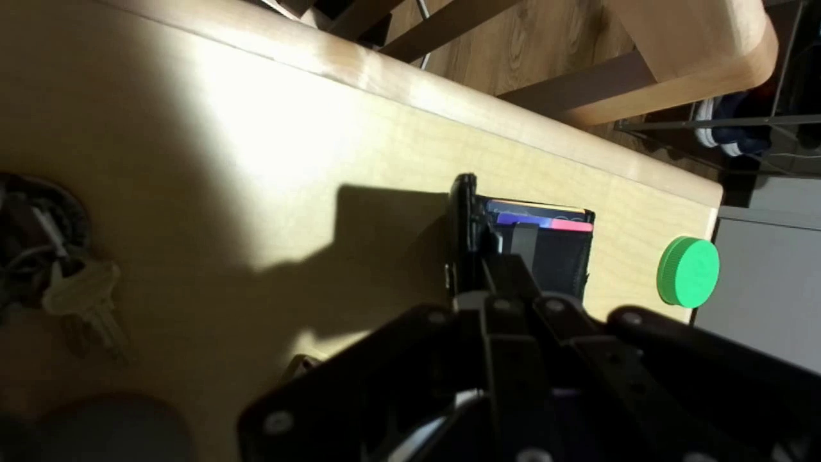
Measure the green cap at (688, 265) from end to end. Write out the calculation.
Physical span ≈ 6.0 cm
Opposite edges: (680, 306), (695, 238)
Span in the image = √((695 - 680)² + (306 - 238)²) = 70 px
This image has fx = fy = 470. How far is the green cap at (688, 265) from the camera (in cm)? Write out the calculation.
Depth = focal length · physical span / span in the image = 470 · 6.0 / 70 = 40.3 cm
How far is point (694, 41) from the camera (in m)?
0.259
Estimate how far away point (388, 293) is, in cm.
28.3
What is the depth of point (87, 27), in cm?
19.1
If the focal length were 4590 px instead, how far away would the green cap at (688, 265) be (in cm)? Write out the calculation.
Depth = focal length · physical span / span in the image = 4590 · 6.0 / 70 = 393.4 cm
